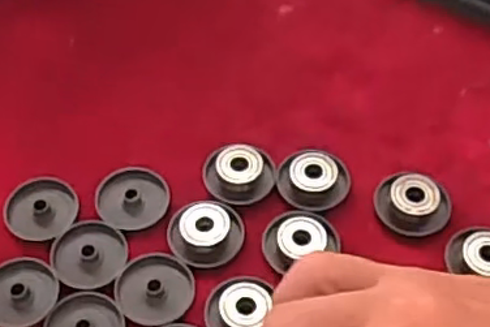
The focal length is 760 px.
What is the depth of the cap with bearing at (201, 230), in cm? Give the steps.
Edge pixels: (167, 234), (244, 234)
Real size ≈ 3.4 cm
Size in pixels = 244 - 167 = 77 px
Depth = focal length * real size / size in pixels = 760 * 3.4 / 77 = 33.6 cm
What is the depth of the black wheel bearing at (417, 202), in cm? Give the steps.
Edge pixels: (373, 205), (451, 205)
Real size ≈ 3.5 cm
Size in pixels = 451 - 373 = 78 px
Depth = focal length * real size / size in pixels = 760 * 3.5 / 78 = 34.1 cm
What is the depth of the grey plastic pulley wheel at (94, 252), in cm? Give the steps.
Edge pixels: (50, 256), (128, 256)
Real size ≈ 3.4 cm
Size in pixels = 128 - 50 = 78 px
Depth = focal length * real size / size in pixels = 760 * 3.4 / 78 = 33.1 cm
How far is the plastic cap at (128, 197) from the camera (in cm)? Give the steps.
Edge pixels: (95, 201), (170, 201)
Real size ≈ 3.5 cm
Size in pixels = 170 - 95 = 75 px
Depth = focal length * real size / size in pixels = 760 * 3.5 / 75 = 35.5 cm
